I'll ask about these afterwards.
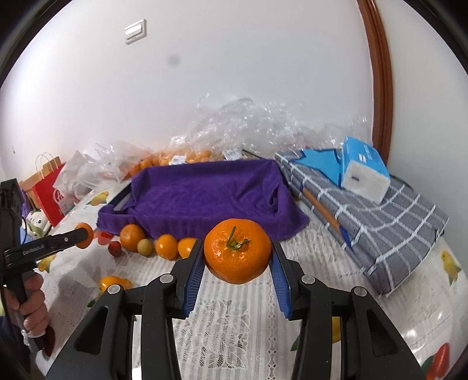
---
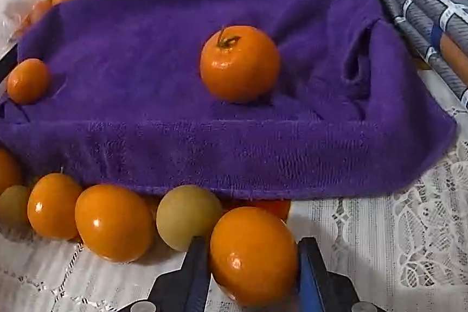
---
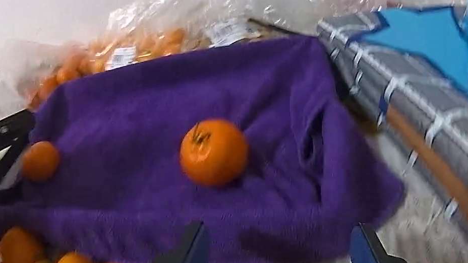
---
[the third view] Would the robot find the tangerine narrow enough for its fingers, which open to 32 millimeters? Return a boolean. False
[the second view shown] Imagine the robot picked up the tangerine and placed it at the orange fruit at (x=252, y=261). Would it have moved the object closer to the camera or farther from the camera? Closer
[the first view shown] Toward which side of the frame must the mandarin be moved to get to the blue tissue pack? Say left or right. Right
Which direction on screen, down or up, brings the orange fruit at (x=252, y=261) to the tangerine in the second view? Up
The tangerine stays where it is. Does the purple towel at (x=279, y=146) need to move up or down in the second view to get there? Up
